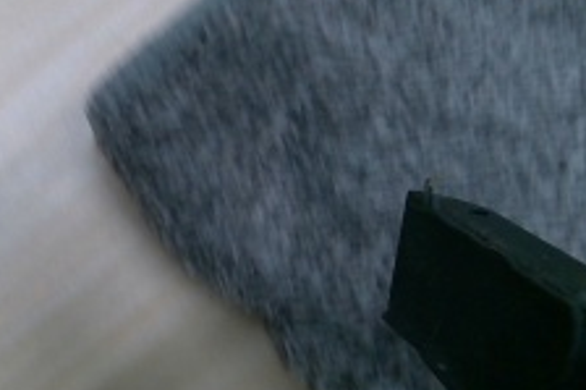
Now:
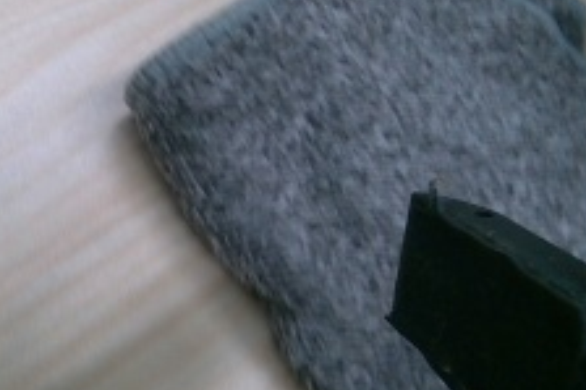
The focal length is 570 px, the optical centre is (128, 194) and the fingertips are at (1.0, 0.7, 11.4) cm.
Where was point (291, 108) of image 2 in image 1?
[267, 109]
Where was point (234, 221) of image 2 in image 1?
[205, 242]
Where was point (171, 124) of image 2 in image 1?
[126, 150]
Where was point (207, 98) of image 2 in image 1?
[161, 116]
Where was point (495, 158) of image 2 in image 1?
[540, 129]
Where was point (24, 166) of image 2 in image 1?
[0, 206]
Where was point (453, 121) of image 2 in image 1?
[479, 93]
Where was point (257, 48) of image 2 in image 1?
[212, 51]
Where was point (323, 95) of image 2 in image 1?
[303, 91]
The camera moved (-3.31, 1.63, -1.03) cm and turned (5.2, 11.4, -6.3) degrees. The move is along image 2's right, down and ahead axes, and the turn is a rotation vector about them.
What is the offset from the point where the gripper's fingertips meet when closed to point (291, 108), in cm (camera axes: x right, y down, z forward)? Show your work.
Match in image 1: (267, 109)
Lens distortion: small
Corrected for the turn = (267, 109) rotated by (-5.2, -11.4, 6.3) degrees = (156, 172)
Disparity in x = 156 - 291 = -135 px
Pixels from centre = 156 - 128 = 28 px
Depth = (focal length × move right - pixels from centre × move ahead) / disparity = (570 × (-3.31) - 28 × (-1.03)) / (-135) = (-1886.7 - (-28.84)) / (-135) = -1857.86 / (-135) = 13.8 cm
Right of the camera = (x - centre x) × depth / focal length = (291 - 128) × 13.8 / 570 = 3.9 cm
Down from the camera = (y - centre y) × depth / focal length = (108 - 194) × 13.8 / 570 = -2.1 cm
Offset = (right, down, depth) - fingertips = (3.9, -2.1, 13.8) - (1.0, 0.7, 11.4) = (2.9, -2.8, 2.4) cm
Between the fingers? no
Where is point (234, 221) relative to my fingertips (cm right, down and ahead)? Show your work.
Match in image 1: (205, 242)
Lens distortion: small
Corrected for the turn = (205, 242) rotated by (-5.2, -11.4, 6.3) degrees = (83, 296)
Disparity in x = 83 - 234 = -151 px
Pixels from centre = 83 - 128 = -45 px
Depth = (focal length × move right - pixels from centre × move ahead) / disparity = (570 × (-3.31) - (-45) × (-1.03)) / (-151) = (-1886.7 - 46.35) / (-151) = -1933.05 / (-151) = 12.8 cm
Right of the camera = (x - centre x) × depth / focal length = (234 - 128) × 12.8 / 570 = 2.4 cm
Down from the camera = (y - centre y) × depth / focal length = (221 - 194) × 12.8 / 570 = 0.6 cm
Offset = (right, down, depth) - fingertips = (2.4, 0.6, 12.8) - (1.0, 0.7, 11.4) = (1.4, -0.1, 1.4) cm
Between the fingers? maybe
